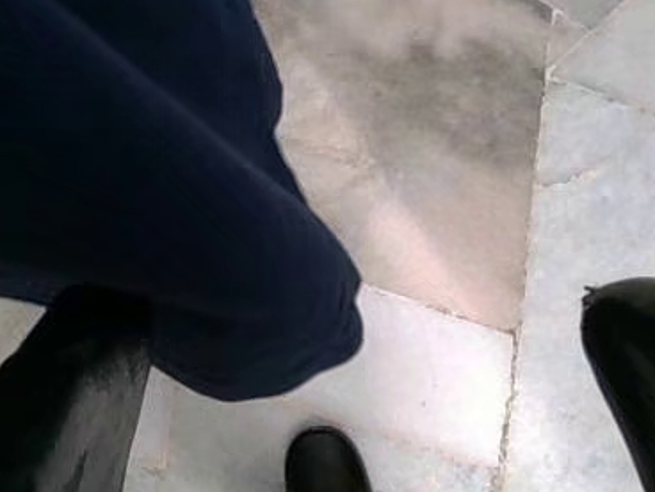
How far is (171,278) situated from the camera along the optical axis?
0.09 m

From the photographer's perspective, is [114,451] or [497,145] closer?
[114,451]

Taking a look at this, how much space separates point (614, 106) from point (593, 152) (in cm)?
4.4

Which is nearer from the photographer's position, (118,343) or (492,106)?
(118,343)

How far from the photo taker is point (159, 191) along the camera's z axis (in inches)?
3.23

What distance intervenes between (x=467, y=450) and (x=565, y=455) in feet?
0.26

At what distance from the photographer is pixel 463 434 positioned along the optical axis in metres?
0.62

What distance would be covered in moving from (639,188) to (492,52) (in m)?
0.17

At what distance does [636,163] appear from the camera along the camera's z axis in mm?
637

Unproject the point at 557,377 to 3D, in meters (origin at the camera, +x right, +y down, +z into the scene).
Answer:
(0.189, 0.108, 0.620)

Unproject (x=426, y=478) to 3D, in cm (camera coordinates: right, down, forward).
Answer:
(8.1, 19.4, 61.5)

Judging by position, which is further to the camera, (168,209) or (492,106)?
(492,106)

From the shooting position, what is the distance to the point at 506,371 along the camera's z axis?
621 millimetres

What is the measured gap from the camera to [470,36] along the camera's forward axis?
649 mm

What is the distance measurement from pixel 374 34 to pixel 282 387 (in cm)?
54.8

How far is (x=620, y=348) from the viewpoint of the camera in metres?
0.10

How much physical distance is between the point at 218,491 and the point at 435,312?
0.793 feet

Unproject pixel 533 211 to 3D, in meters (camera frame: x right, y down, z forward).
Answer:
(0.173, -0.030, 0.634)

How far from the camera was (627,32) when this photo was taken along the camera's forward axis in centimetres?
64.7

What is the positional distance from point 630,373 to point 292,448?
546mm

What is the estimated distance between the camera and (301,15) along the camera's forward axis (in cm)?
65.6
